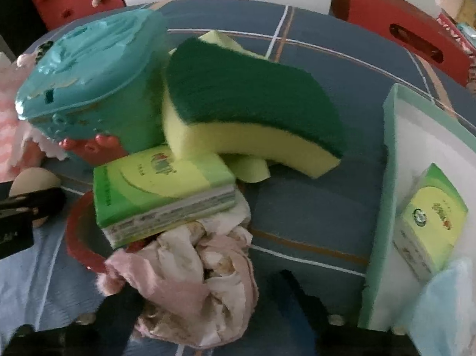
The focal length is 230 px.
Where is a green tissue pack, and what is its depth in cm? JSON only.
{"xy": [163, 191], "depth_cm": 9.7}
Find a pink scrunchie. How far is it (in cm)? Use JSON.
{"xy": [191, 284], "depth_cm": 9.5}
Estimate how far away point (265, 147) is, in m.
0.108
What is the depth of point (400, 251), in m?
0.106
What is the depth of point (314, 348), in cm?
6.2
